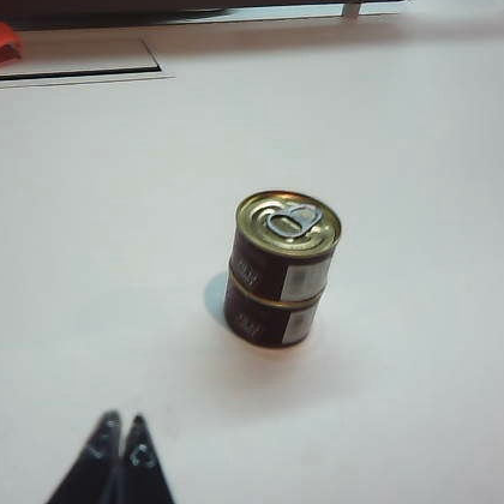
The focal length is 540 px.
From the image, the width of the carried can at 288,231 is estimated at five centimetres.
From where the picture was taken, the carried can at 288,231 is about twenty-seven centimetres away.
